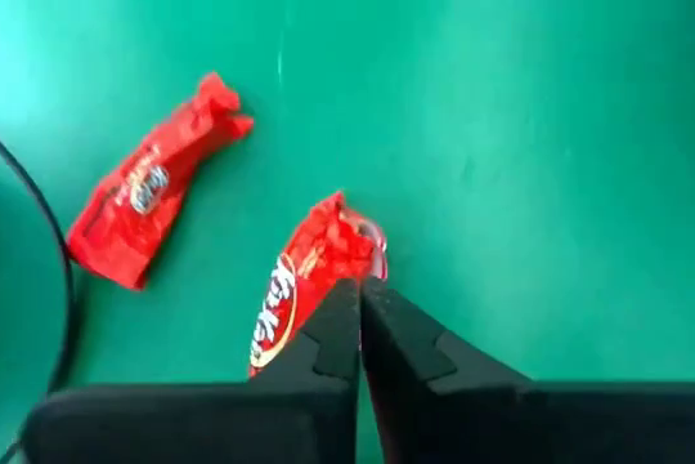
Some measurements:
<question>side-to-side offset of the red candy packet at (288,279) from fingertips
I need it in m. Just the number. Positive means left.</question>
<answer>0.018</answer>
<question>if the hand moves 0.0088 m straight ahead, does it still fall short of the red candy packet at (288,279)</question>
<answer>yep</answer>
